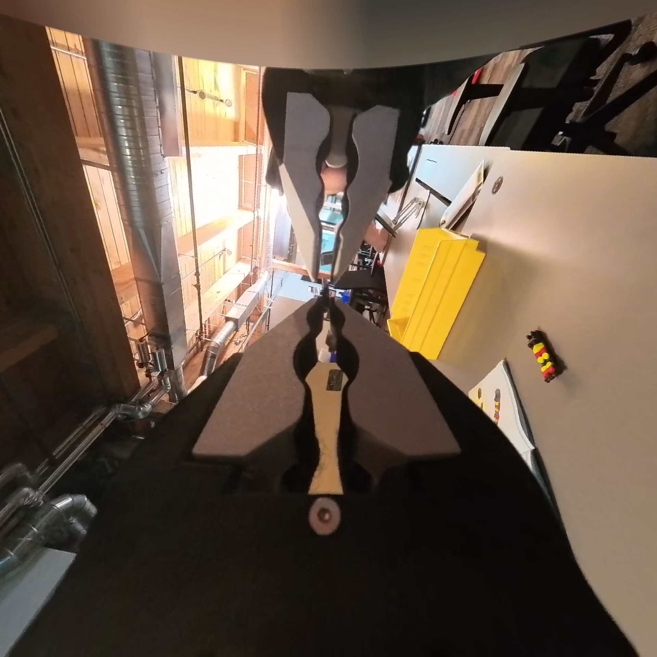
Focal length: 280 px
Input: Tell me the distance from the viewpoint to pixel (x=20, y=250). A rough figure will do. Use a full sentence.
Output: The camera is separated from pixel (x=20, y=250) by 210 cm.
Input: From the camera, how far is pixel (x=554, y=604)? A rough figure will do. Use a full sentence.
Output: The range from the camera to pixel (x=554, y=604) is 4 cm.
Input: How far does the camera sit from pixel (x=410, y=545)? A rough figure will do. Use a full sentence.
Output: The camera sees pixel (x=410, y=545) at a depth of 5 cm.
Input: Which is farther away in this picture, pixel (x=132, y=209) or pixel (x=588, y=280)? Use a full sentence.
Output: Comparing pixel (x=588, y=280) and pixel (x=132, y=209), the more distant object is pixel (x=132, y=209).
